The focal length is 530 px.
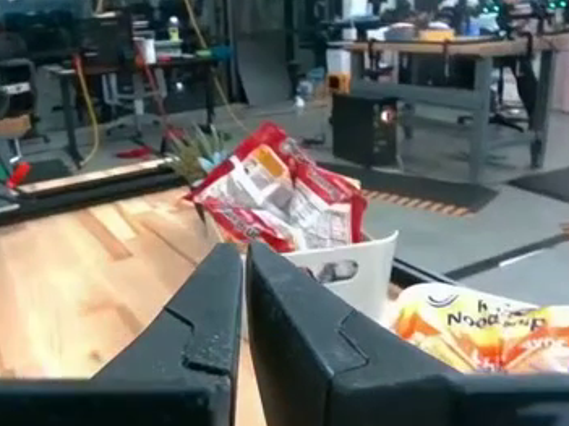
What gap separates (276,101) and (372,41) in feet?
5.817

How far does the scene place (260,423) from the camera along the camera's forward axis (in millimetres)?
347

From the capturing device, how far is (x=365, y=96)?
3466mm

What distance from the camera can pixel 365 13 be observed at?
3718 millimetres

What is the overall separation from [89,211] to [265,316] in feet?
2.273

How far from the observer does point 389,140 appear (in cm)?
353.2

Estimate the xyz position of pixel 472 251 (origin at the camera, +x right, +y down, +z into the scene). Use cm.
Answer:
(77.1, 15.8, 237.1)

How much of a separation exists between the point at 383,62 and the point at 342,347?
3760 mm

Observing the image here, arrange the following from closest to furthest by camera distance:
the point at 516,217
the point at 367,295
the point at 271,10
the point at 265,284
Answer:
the point at 265,284, the point at 367,295, the point at 516,217, the point at 271,10

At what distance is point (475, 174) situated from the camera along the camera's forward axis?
3161mm

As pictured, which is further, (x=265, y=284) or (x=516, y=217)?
(x=516, y=217)

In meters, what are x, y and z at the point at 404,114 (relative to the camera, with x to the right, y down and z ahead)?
(0.813, -0.690, 3.813)

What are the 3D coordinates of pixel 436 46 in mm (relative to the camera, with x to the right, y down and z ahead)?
(788, -881, 2892)

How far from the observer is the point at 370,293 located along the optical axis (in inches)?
16.89

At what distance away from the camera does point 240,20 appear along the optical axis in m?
4.671

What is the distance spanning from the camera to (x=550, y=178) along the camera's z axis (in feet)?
10.683

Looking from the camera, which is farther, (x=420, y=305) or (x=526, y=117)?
(x=526, y=117)

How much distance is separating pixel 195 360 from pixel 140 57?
147.44 inches

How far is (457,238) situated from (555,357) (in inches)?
92.19

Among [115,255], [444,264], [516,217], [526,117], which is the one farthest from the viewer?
[526,117]

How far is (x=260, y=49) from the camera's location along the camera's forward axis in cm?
477.8

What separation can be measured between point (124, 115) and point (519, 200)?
2.630 m

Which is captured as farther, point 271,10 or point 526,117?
point 271,10
